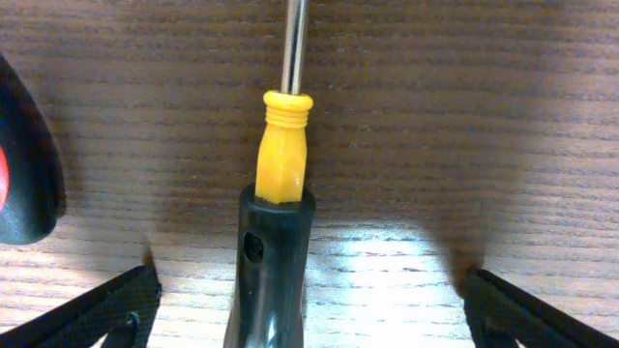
Am I right that the spot at (x=388, y=314) is closer to the camera than the spot at (x=24, y=239), or not?
A. No
B. Yes
=> A.
If you stretched a string from the spot at (x=24, y=239) straight to the spot at (x=54, y=194), how long would it be?
=> 1.2 cm
What's the z-distance of the spot at (x=485, y=222) from the camera?
A. 12.6 cm
B. 8.8 cm
C. 6.2 cm
=> B.
i need the depth for the spot at (x=355, y=277)
A. 19.5 cm
B. 9.5 cm
=> B.
